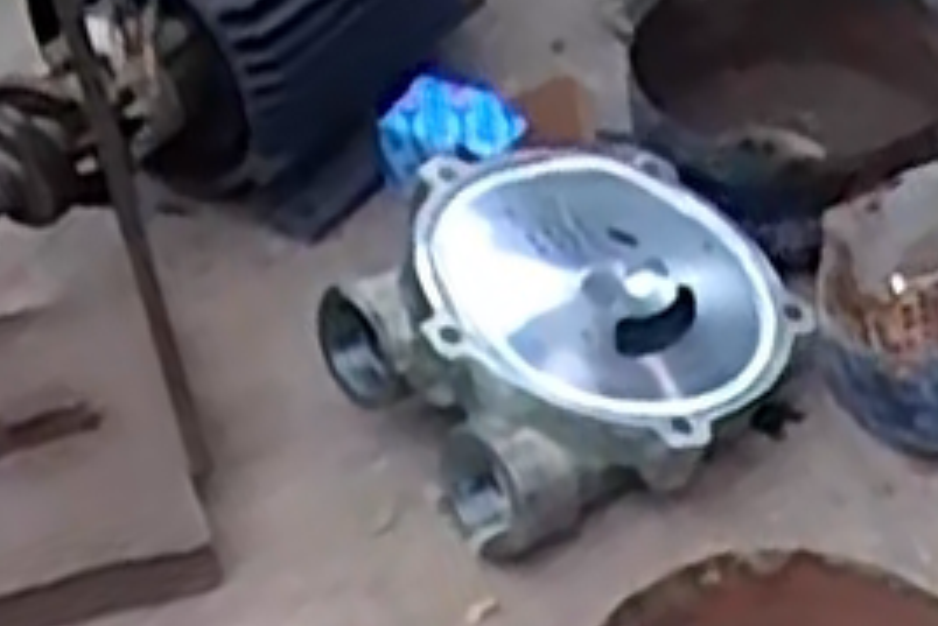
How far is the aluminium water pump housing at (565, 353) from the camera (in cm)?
105.5
